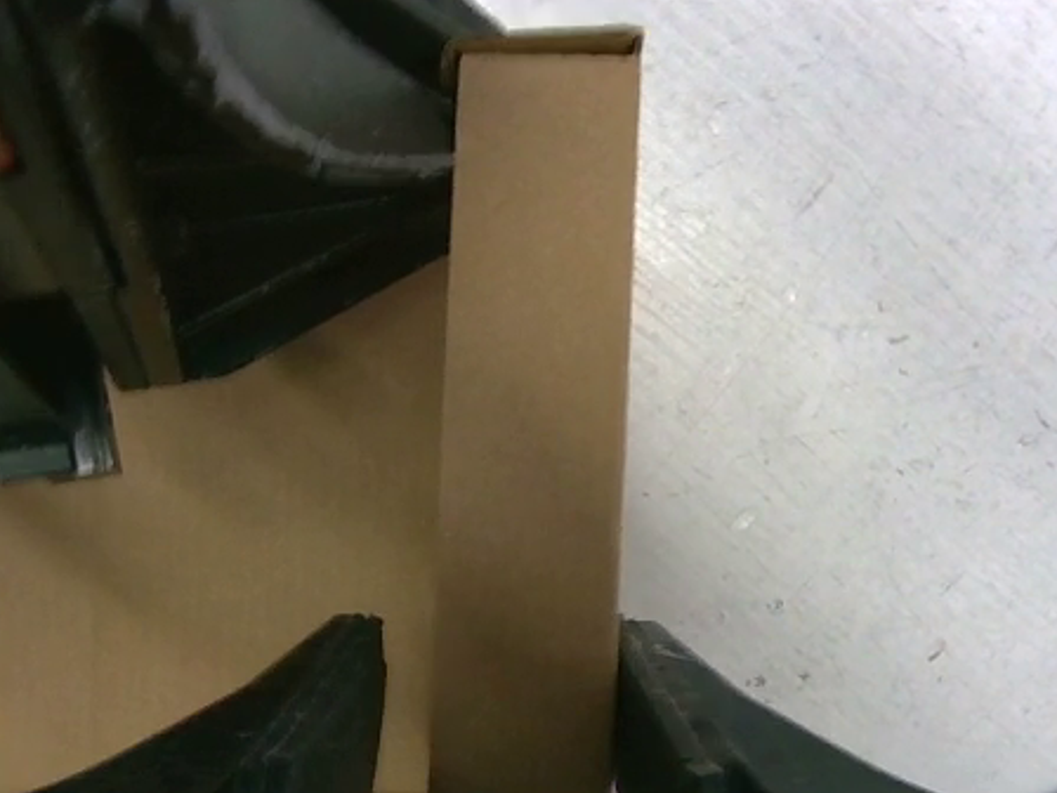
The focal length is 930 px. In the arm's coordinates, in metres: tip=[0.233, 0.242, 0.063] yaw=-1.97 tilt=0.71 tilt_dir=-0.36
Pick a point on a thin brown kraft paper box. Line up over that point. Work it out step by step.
Thin brown kraft paper box: pixel (267, 510)
Going straight down, the gripper lands at: (477, 602)
Gap right in the picture ~ -0.049 m
Gap up in the picture ~ 0.004 m
Picture right, in the arm's axes = (cos(yaw), sin(yaw)) = (cos(-1.97), sin(-1.97)) = (-0.389, -0.921)
Picture up, in the arm's axes = (-sin(yaw), cos(yaw)) = (0.921, -0.389)
Move = gap right * picture right + gap up * picture up = -0.049 * (-0.389, -0.921) + 0.004 * (0.921, -0.389) = (0.023, 0.044) m
Target = tip + move = (0.233, 0.242) + (0.023, 0.044) = (0.256, 0.286) m
Length of the move = sqrt(0.023**2 + 0.044**2) = 0.050 m
Lined up before the move (within 0.02 m)? 0.050 >= 0.02, so no
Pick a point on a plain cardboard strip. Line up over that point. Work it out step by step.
Plain cardboard strip: pixel (543, 192)
Going straight down, the gripper lands at: (477, 602)
Gap right in the picture ~ 0.009 m
Gap up in the picture ~ 0.060 m
Picture right, in the arm's axes = (cos(yaw), sin(yaw)) = (cos(-1.97), sin(-1.97)) = (-0.389, -0.921)
Picture up, in the arm's axes = (-sin(yaw), cos(yaw)) = (0.921, -0.389)
Move = gap right * picture right + gap up * picture up = 0.009 * (-0.389, -0.921) + 0.060 * (0.921, -0.389) = (0.052, -0.032) m
Target = tip + move = (0.233, 0.242) + (0.052, -0.032) = (0.285, 0.210) m
Length of the move = sqrt(0.052**2 + (-0.032)**2) = 0.061 m
Lined up before the move (within 0.02 m)? 0.061 >= 0.02, so no
